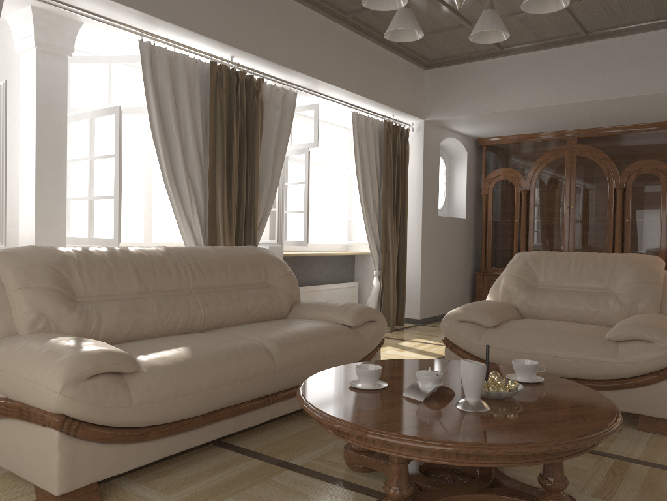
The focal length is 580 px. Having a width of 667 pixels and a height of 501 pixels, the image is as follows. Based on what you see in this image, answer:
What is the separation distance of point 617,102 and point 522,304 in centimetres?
283

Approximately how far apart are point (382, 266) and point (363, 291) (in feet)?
3.22

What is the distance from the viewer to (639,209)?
6508 millimetres

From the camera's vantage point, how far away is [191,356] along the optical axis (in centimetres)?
241

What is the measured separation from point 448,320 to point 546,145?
436 cm

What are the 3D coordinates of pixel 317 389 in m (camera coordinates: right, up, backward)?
(-0.06, -0.52, -2.16)

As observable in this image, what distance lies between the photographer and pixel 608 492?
223 centimetres

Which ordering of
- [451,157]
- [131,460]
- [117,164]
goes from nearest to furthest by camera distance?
[131,460]
[117,164]
[451,157]

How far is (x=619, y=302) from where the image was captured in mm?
3480

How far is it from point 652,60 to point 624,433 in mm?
3698

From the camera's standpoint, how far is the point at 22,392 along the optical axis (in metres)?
2.03

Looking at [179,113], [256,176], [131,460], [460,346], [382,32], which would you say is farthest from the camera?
[382,32]

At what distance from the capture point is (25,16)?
3.49 metres

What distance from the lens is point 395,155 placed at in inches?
242

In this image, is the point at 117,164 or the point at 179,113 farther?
the point at 179,113

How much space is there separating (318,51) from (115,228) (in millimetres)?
2298

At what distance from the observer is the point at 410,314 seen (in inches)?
260

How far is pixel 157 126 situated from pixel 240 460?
2.29m

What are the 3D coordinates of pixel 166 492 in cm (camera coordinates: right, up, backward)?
(-62, -90, -216)

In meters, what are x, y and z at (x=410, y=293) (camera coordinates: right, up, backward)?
(0.87, -0.49, -6.60)

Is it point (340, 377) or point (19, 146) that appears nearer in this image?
point (340, 377)

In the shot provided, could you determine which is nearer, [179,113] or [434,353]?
[179,113]

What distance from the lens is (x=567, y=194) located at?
695cm
